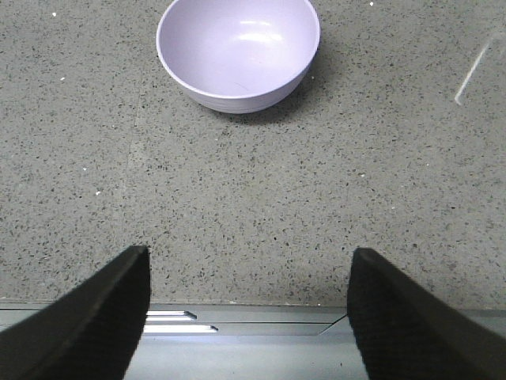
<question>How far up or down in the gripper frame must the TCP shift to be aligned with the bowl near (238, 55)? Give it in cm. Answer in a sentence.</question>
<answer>On the wrist cam picture, the bowl near (238, 55) is away from where the fingers aim, vertically, by 4.6 centimetres up.</answer>
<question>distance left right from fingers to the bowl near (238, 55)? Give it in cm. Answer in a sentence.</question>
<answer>The TCP must translate sideways to align with the bowl near (238, 55), by 0.9 centimetres left.</answer>
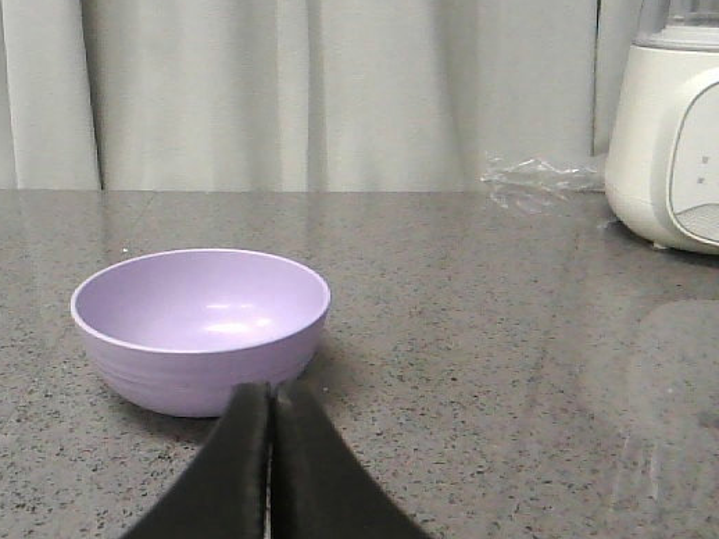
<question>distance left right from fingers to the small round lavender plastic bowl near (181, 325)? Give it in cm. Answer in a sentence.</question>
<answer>The TCP must translate sideways to align with the small round lavender plastic bowl near (181, 325), by 5.1 centimetres left.</answer>
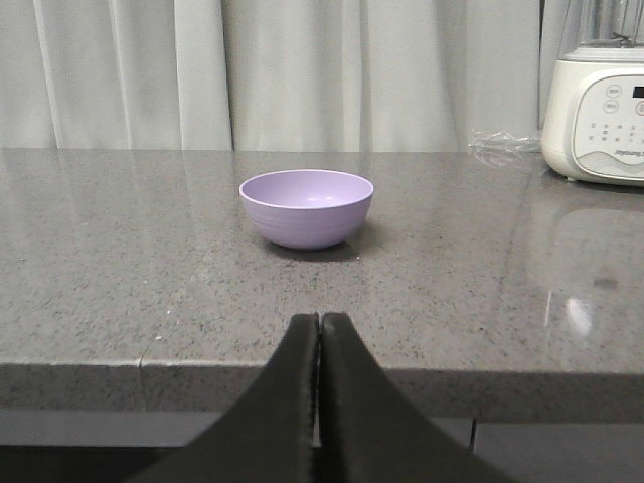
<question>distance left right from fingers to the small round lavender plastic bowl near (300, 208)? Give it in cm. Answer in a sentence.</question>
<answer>The TCP must translate sideways to align with the small round lavender plastic bowl near (300, 208), by 1.4 centimetres left.</answer>
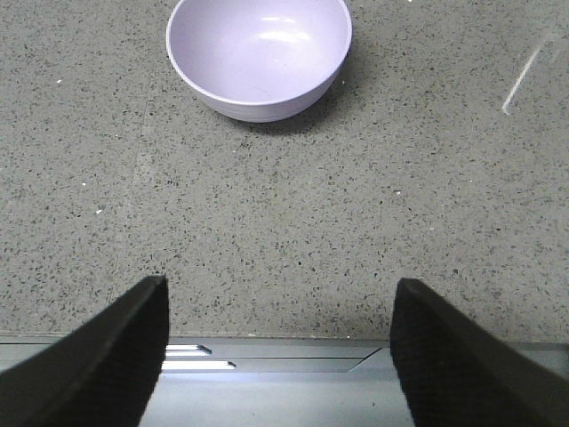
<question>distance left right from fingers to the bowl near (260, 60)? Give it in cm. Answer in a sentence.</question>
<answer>The TCP must translate sideways to align with the bowl near (260, 60), by 1.6 centimetres left.</answer>
